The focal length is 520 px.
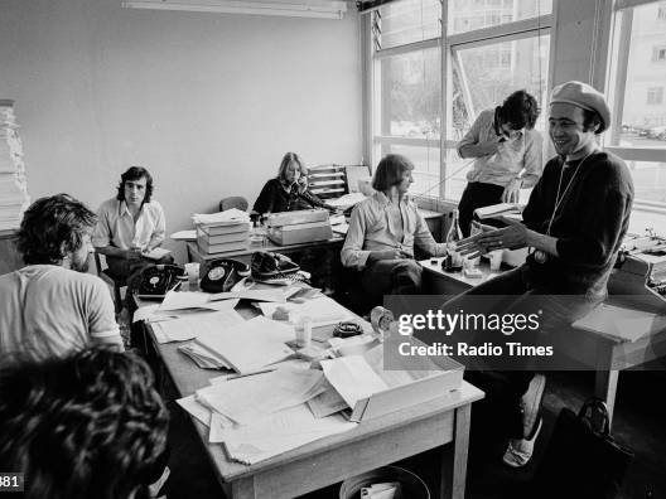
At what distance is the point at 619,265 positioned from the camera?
256 cm

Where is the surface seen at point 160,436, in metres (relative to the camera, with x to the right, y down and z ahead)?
(-0.23, 0.25, 0.69)

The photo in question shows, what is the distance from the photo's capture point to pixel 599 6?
3183 millimetres

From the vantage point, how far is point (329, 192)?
211 inches

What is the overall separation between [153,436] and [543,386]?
1995 millimetres

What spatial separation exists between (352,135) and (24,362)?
5386 millimetres

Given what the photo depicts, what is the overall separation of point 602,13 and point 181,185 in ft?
12.2

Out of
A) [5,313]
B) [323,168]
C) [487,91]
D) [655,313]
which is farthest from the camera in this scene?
[323,168]

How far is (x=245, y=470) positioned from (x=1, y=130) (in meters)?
3.29

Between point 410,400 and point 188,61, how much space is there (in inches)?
171

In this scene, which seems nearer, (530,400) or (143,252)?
(530,400)

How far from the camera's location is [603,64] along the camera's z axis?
3221 mm

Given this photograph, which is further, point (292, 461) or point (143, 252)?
point (143, 252)

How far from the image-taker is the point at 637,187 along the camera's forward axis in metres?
3.34

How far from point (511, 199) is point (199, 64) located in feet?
10.4

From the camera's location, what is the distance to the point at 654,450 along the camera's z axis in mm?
2411

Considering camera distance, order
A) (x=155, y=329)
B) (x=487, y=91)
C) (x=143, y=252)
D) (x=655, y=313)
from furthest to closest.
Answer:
(x=487, y=91) > (x=143, y=252) > (x=655, y=313) > (x=155, y=329)

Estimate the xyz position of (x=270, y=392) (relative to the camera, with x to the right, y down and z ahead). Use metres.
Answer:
(-0.18, 0.42, 1.51)

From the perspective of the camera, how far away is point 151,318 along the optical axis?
7.00ft

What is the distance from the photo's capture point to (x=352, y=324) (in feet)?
6.51

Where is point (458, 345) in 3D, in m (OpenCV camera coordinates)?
(0.67, 0.52, 2.81)

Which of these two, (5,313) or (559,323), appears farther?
(559,323)

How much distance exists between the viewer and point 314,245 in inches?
137
